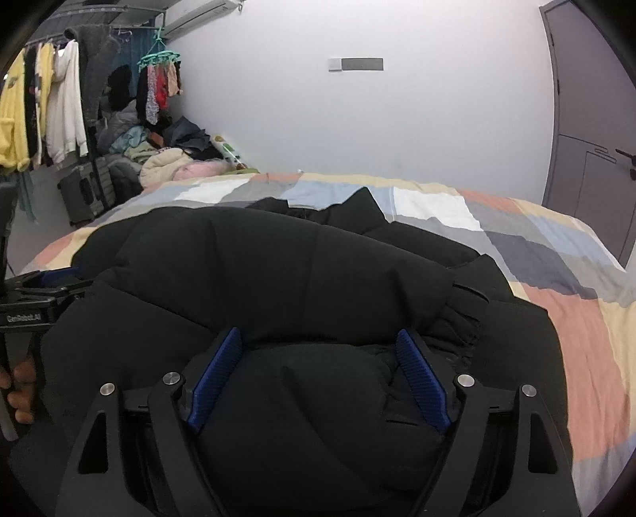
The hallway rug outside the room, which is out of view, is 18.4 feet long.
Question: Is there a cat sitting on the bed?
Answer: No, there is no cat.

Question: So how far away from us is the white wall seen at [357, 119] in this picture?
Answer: 4.3 ft.

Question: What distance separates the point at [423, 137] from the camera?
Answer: 4.0 ft.

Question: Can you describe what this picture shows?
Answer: A gripper with blue pads reaches toward a puffy black garment on a bed with a colourful checked cover, with hanging clothes, a pale wall and a door in the background.

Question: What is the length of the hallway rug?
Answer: The hallway rug is 18.4 feet long.

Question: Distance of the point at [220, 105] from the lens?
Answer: 4.7 ft.

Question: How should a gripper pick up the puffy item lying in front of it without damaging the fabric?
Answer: Pinch a fold gently and lift slowly.

